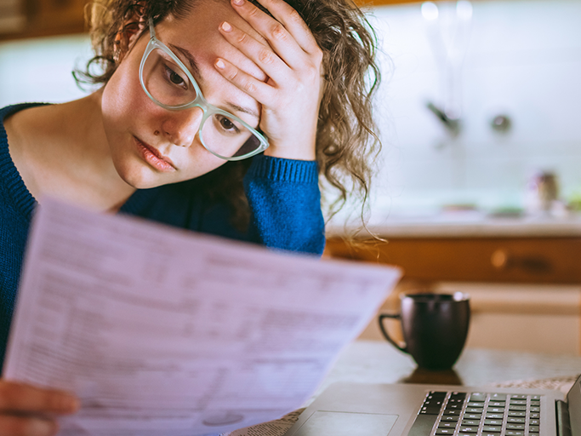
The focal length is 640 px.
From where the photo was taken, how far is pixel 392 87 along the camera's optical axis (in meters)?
2.66

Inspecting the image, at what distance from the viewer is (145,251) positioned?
14.0 inches

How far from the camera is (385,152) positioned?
1967 millimetres

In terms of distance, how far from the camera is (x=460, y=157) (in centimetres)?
264

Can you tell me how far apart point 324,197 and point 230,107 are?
48 centimetres

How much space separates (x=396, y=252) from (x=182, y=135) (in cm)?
146

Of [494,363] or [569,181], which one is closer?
[494,363]

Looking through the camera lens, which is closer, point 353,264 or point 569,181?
point 353,264

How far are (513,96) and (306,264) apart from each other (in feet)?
7.90

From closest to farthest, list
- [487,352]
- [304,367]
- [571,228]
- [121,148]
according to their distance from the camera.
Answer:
[304,367] → [121,148] → [487,352] → [571,228]

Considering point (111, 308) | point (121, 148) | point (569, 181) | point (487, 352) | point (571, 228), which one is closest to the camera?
point (111, 308)

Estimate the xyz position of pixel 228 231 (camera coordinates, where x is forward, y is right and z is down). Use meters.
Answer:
(1.12, -0.11, 0.02)

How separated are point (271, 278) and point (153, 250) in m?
0.07

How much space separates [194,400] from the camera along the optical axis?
0.43 m

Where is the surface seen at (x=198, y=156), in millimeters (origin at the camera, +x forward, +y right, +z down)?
(818, -117, -79)

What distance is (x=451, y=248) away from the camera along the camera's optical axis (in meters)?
2.06

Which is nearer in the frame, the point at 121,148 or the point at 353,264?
the point at 353,264

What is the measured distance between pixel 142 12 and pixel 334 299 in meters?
0.64

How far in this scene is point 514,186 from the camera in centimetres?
259

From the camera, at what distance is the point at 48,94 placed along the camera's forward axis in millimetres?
3150

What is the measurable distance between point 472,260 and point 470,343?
0.26 metres

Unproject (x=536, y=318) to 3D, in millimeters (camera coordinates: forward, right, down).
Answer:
(1955, 743, 302)

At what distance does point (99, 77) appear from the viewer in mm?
1005
